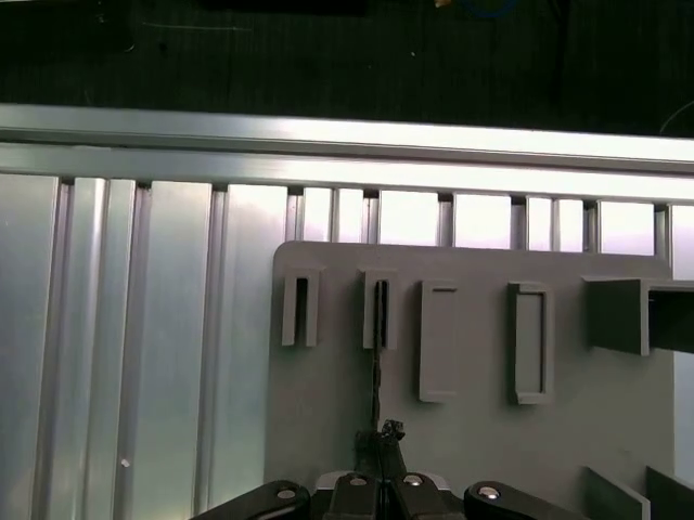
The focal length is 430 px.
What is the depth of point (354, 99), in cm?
105.3
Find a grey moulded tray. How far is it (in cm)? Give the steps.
Position in the image: (500, 385)
Edge pixels: (268, 371), (673, 389)
Apparent span = √((673 − 268)² + (389 − 371)²) = 405 px
Actual span ≈ 20.8 cm
Distance = focal length × actual span / apparent span = 430 × 20.8 / 405 = 22.1 cm
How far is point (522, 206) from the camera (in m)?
0.232
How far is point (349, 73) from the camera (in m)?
1.058
